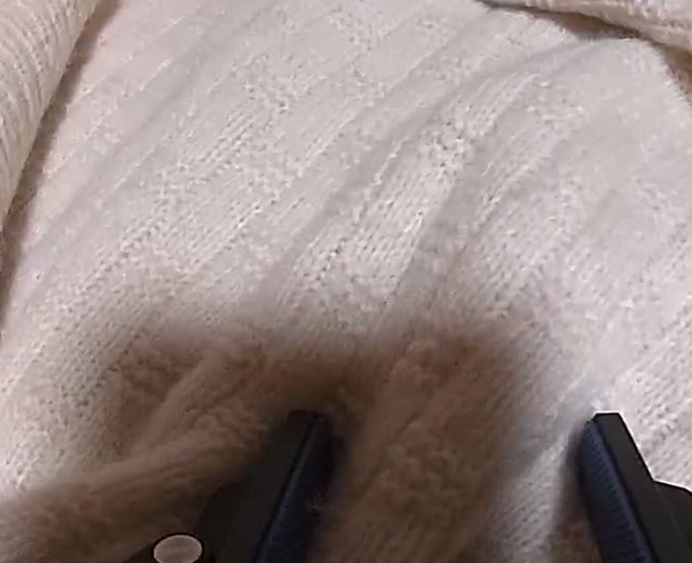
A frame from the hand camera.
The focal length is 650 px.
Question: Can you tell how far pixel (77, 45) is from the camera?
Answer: about 201 millimeters

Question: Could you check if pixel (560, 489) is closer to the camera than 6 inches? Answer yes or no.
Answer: yes

